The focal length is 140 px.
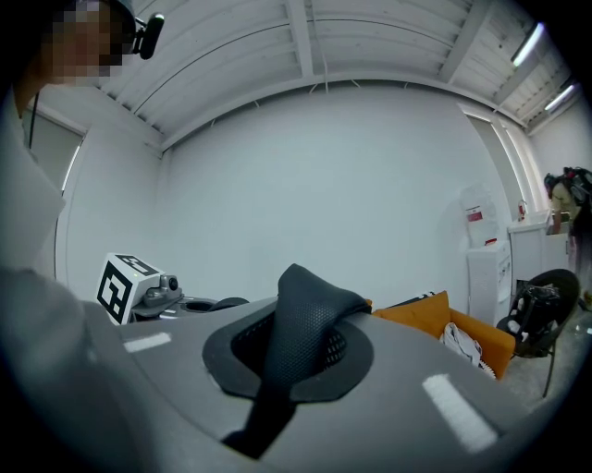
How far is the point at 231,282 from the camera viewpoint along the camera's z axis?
103.8cm

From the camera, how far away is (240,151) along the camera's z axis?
1.166m

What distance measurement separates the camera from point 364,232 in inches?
35.28

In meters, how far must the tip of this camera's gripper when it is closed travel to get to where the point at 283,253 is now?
0.883

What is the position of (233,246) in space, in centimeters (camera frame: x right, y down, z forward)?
(-49.6, 10.6, 106.6)

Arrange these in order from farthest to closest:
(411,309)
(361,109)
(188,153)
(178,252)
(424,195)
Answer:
(188,153) → (178,252) → (361,109) → (424,195) → (411,309)

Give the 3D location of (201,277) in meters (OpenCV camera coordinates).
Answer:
(-0.853, 0.405, 1.099)

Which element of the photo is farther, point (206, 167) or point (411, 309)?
point (206, 167)

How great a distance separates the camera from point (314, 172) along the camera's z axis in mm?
1010

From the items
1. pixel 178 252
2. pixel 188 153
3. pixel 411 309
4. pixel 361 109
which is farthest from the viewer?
pixel 188 153

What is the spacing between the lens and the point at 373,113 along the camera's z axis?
0.978 meters

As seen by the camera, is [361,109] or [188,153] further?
[188,153]

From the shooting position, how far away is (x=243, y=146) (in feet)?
3.824

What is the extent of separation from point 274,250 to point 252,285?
316 millimetres

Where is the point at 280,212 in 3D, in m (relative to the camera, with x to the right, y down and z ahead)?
(-0.108, -0.148, 1.022)

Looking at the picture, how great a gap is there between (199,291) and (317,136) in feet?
5.699

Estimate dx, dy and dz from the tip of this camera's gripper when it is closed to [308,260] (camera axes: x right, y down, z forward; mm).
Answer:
(96, 132, 835)

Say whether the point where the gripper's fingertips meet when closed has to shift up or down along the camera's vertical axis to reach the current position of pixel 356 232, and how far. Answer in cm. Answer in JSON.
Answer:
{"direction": "up", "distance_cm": 5.7}

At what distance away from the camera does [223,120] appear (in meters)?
1.273

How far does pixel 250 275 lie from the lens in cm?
100.8

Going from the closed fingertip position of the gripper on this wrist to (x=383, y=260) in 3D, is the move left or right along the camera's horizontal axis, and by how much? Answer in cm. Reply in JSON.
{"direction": "right", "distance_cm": 60.5}

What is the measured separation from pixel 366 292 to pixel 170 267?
1.846 m

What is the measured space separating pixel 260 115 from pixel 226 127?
1.364ft

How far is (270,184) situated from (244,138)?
634mm

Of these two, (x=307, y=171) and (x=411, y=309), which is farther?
(x=307, y=171)

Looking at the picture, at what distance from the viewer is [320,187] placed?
98.9 cm

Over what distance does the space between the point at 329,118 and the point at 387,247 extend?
46.98 inches
